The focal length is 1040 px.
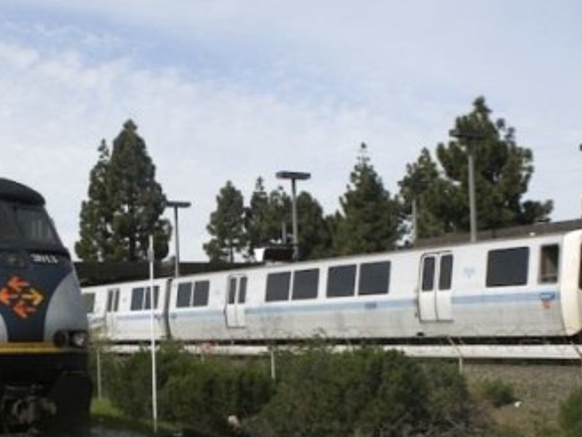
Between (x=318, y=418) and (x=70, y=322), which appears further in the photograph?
(x=318, y=418)

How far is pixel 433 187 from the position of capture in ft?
144

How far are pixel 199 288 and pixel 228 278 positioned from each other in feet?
6.89

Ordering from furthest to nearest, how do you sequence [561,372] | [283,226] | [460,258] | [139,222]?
1. [283,226]
2. [139,222]
3. [460,258]
4. [561,372]

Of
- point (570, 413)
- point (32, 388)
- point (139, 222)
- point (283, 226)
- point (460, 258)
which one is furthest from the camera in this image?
point (283, 226)

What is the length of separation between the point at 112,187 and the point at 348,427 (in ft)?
156

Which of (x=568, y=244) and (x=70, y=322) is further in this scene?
(x=568, y=244)

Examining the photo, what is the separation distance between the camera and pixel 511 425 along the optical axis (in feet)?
56.7

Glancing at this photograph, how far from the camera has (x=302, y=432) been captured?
1640 cm

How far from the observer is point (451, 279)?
25.3 metres

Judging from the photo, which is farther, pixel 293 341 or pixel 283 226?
pixel 283 226

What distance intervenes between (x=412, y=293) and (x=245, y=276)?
23.9ft

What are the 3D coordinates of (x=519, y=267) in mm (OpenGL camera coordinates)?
(5036, -1098, -23779)

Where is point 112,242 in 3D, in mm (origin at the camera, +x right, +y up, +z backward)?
(-10684, -1431, -61562)

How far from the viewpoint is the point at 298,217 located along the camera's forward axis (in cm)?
6881

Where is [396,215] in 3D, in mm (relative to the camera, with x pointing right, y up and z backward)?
(6457, 144, -65319)

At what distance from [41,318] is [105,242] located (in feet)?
167

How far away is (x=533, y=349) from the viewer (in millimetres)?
21589

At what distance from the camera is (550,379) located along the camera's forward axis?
20372 mm

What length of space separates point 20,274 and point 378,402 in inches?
244

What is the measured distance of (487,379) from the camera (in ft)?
69.0

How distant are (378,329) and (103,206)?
37672 millimetres

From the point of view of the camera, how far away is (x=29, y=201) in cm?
1293
